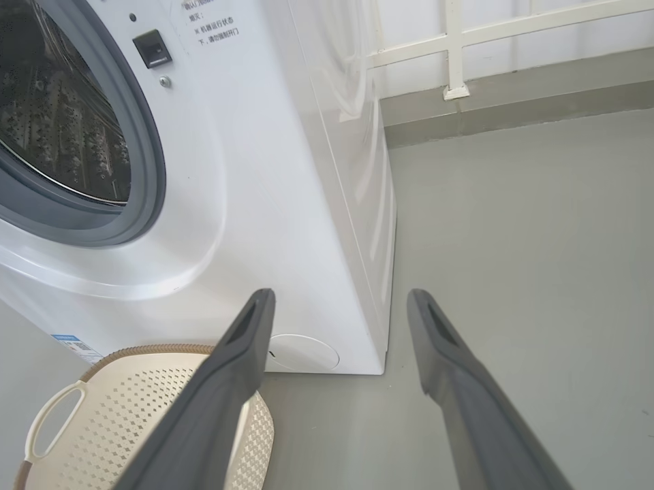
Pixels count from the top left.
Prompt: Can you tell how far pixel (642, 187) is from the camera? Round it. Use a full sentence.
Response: Pixel (642, 187) appears at a camera distance of 0.59 meters.

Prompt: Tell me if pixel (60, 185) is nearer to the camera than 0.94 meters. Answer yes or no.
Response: Yes.

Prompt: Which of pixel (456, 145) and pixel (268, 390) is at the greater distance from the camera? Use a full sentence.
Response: As for pixel (456, 145) and pixel (268, 390), the farther away is pixel (456, 145).

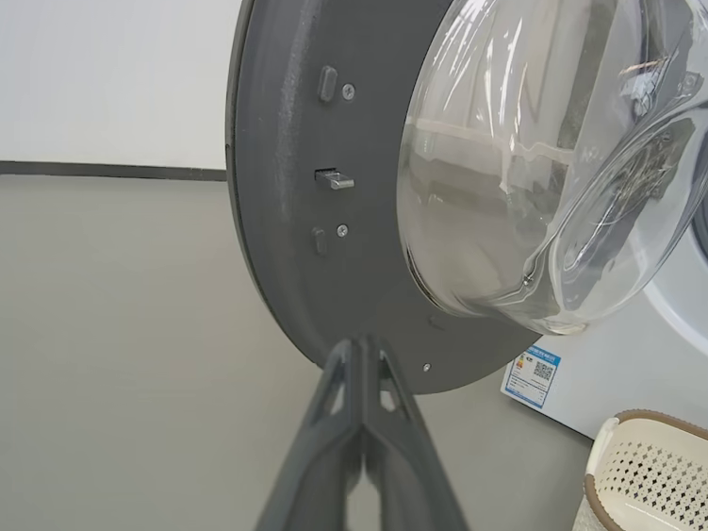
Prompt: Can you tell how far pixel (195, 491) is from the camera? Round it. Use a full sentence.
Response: Pixel (195, 491) appears at a camera distance of 0.55 meters.

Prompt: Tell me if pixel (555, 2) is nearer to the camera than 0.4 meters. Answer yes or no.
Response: Yes.

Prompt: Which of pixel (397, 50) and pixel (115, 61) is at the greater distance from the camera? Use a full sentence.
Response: As for pixel (397, 50) and pixel (115, 61), the farther away is pixel (115, 61).

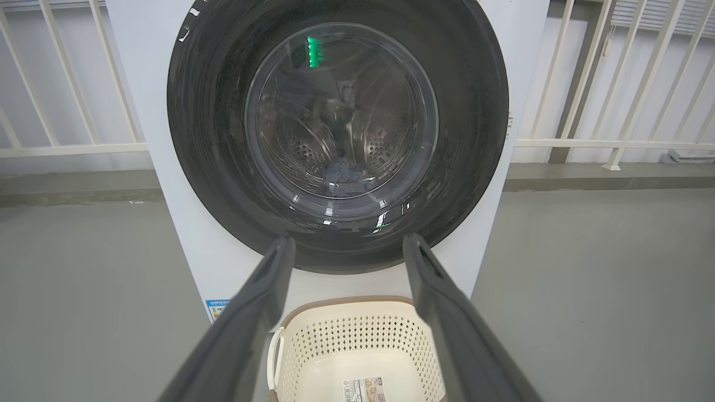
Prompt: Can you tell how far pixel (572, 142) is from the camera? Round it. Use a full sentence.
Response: Pixel (572, 142) appears at a camera distance of 1.24 meters.

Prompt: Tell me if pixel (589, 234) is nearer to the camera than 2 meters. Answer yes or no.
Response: Yes.

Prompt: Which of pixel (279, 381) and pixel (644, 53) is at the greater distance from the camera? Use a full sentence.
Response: As for pixel (279, 381) and pixel (644, 53), the farther away is pixel (644, 53).

